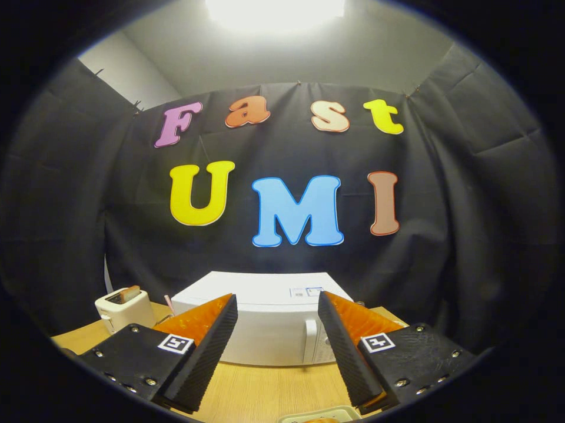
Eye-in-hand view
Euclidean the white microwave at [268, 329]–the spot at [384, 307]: 618 millimeters
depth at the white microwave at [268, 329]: 318 millimeters
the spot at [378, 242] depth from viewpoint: 691 millimeters
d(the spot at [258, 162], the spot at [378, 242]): 607 millimeters
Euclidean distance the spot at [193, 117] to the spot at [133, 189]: 522 millimeters
